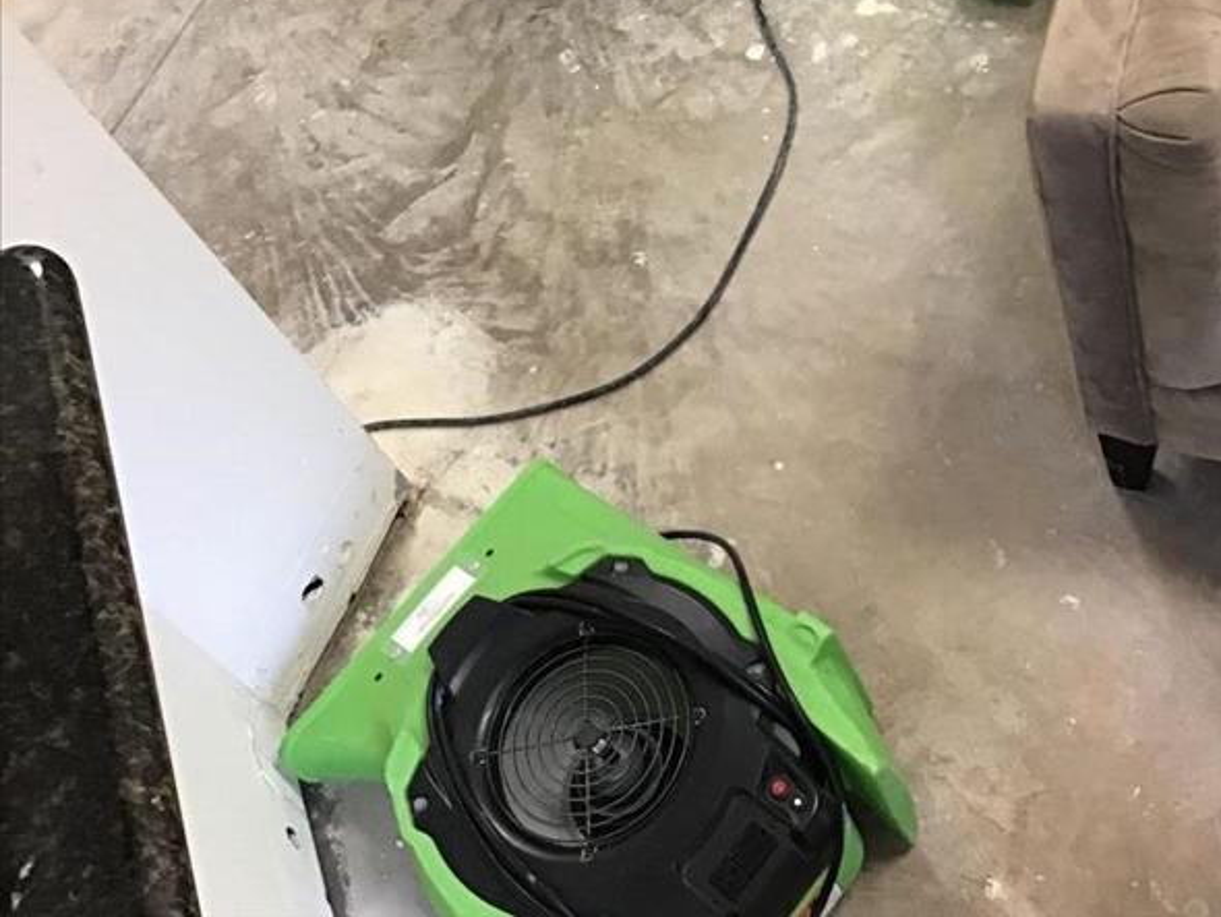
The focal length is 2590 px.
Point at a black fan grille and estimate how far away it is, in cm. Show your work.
Pixel: (590, 744)
Edges: (516, 824), (665, 661)
Size in pixels = √((665 - 516)² + (824 - 661)²) = 221 px
Real size ≈ 19.0 cm
Distance from the camera = focal length × real size / size in pixels = 2590 × 19.0 / 221 = 222.7 cm
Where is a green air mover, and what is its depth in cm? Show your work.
Pixel: (605, 725)
Edges: (344, 669), (909, 800)
Size in pixels = √((909 - 344)² + (800 - 669)²) = 580 px
Real size ≈ 50.0 cm
Distance from the camera = focal length × real size / size in pixels = 2590 × 50.0 / 580 = 223.3 cm
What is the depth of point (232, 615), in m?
2.356
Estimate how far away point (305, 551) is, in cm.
245.5
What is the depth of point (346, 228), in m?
2.894
